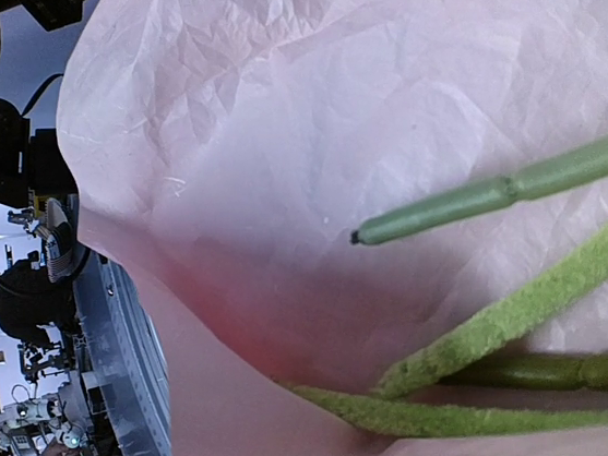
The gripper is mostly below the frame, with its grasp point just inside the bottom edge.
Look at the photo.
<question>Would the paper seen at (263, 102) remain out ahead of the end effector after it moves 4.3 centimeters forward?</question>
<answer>yes</answer>
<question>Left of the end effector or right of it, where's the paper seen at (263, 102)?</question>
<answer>left</answer>
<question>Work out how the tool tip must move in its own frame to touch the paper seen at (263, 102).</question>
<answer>2.8 centimeters left; 8.1 centimeters up; 6.2 centimeters forward</answer>
